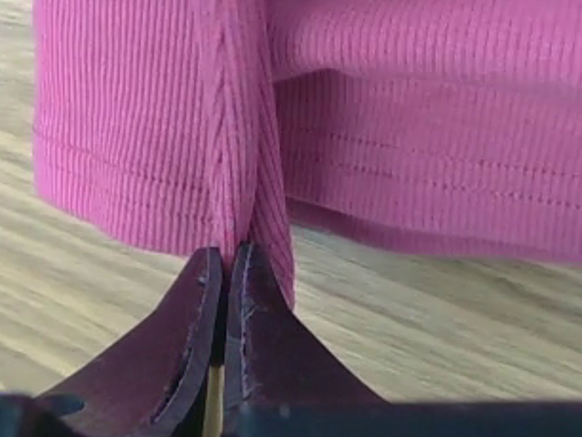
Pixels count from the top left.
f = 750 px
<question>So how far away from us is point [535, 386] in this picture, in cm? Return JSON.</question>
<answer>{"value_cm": 17.3}</answer>
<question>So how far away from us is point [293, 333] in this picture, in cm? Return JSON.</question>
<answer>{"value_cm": 9.9}</answer>
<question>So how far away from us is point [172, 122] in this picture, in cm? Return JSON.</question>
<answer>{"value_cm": 15.8}</answer>
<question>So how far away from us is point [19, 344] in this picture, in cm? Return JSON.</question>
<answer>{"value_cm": 24.2}</answer>
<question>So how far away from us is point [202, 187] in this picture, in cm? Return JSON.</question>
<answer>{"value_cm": 16.0}</answer>
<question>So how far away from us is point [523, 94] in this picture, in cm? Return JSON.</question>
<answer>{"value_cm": 14.1}</answer>
